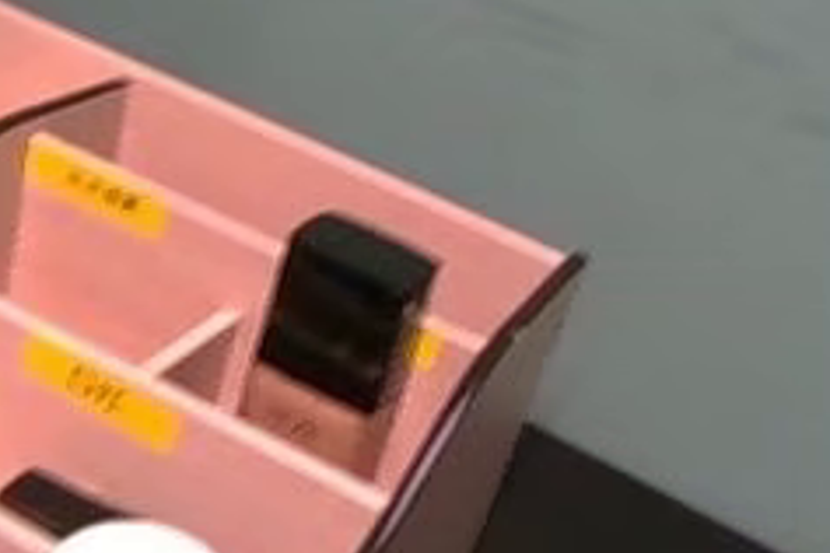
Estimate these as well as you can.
Hey, how wide's the black cap? Report lengths in centimeters. Tell me briefly.
About 3.9 cm, judging by the image.
